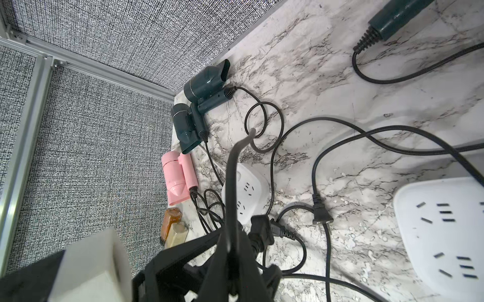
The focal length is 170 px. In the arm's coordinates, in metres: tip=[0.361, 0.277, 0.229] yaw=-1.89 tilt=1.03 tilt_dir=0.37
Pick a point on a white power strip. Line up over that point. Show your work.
White power strip: pixel (252, 185)
Going straight down, the gripper lands at: (348, 214)
Gap right in the picture ≈ -0.149 m
Gap up in the picture ≈ 0.042 m
Picture right, in the arm's axes = (cos(yaw), sin(yaw)) = (cos(-1.89), sin(-1.89)) = (-0.314, -0.949)
Picture up, in the arm's axes = (-sin(yaw), cos(yaw)) = (0.949, -0.314)
Move = gap right × picture right + gap up × picture up = -0.149 × (-0.314, -0.949) + 0.042 × (0.949, -0.314) = (0.087, 0.128) m
Goal = tip + move = (0.361, 0.277) + (0.087, 0.128) = (0.448, 0.405) m
Distance to move = √(0.087² + 0.128²) = 0.155 m
Lined up to begin with (within 0.02 m)? 0.155 ≥ 0.02, so no
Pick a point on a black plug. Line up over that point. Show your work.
Black plug: pixel (323, 218)
Going straight down, the gripper lands at: (348, 214)
Gap right in the picture ≈ -0.028 m
Gap up in the picture ≈ -0.005 m
Picture right, in the arm's axes = (cos(yaw), sin(yaw)) = (cos(-1.89), sin(-1.89)) = (-0.314, -0.949)
Picture up, in the arm's axes = (-sin(yaw), cos(yaw)) = (0.949, -0.314)
Move = gap right × picture right + gap up × picture up = -0.028 × (-0.314, -0.949) + (-0.005) × (0.949, -0.314) = (0.004, 0.028) m
Goal = tip + move = (0.361, 0.277) + (0.004, 0.028) = (0.365, 0.305) m
Distance to move = √(0.004² + 0.028²) = 0.028 m
Lined up to begin with (within 0.02 m)? 0.028 ≥ 0.02, so no
